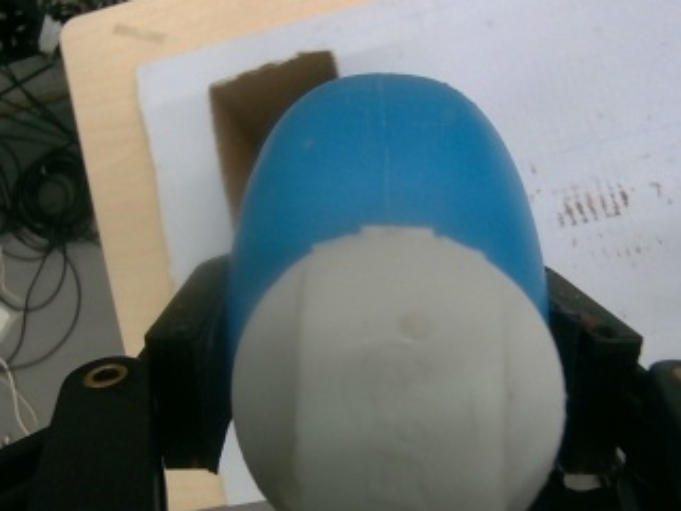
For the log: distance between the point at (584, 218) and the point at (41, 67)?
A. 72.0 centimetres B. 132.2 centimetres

B. 132.2 centimetres

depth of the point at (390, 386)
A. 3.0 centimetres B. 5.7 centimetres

B. 5.7 centimetres

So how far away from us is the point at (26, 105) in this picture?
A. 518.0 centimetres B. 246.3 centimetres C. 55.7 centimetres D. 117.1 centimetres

D. 117.1 centimetres

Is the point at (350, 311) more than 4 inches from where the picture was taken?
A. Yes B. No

B. No

